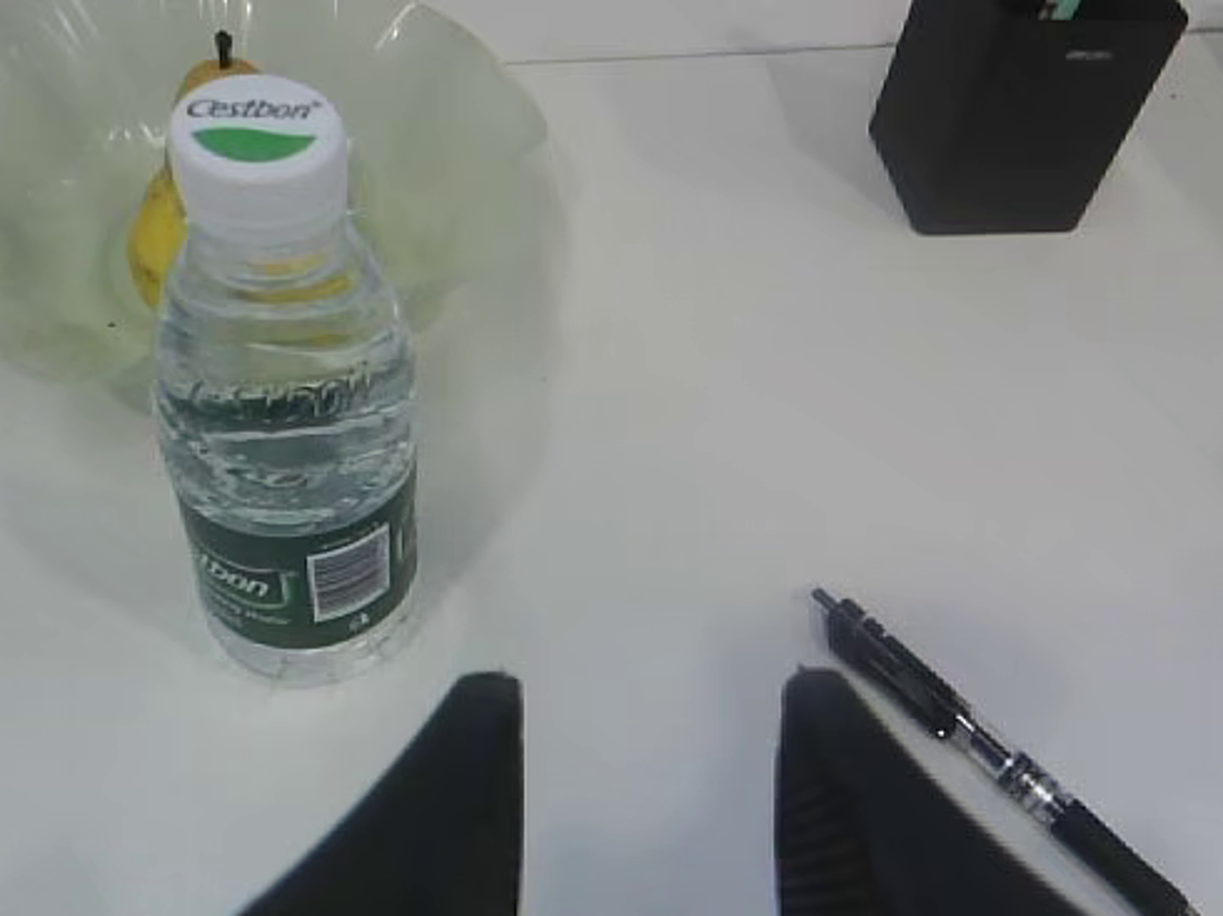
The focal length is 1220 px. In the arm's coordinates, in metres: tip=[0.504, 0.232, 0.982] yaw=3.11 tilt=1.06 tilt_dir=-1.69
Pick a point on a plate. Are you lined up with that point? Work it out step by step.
Plate: at (453, 93)
Spot straight below the gripper: below the image
Gap right in the image ≈ -0.045 m
Gap up in the image ≈ 0.338 m
Image right, in the arm's axes = (cos(yaw), sin(yaw)) = (cos(3.11), sin(3.11)) = (-1.000, 0.032)
Image up, in the arm's axes = (-sin(yaw), cos(yaw)) = (-0.032, -1.000)
Move = gap right × image right + gap up × image up = -0.045 × (-1.000, 0.032) + 0.338 × (-0.032, -1.000) = (0.034, -0.339) m
Goal = tip + move = (0.504, 0.232) + (0.034, -0.339) = (0.538, -0.107) m
Length of the move = √(0.034² + (-0.339)²) = 0.341 m
Lined up (within 0.02 m)? 0.341 ≥ 0.02, so no
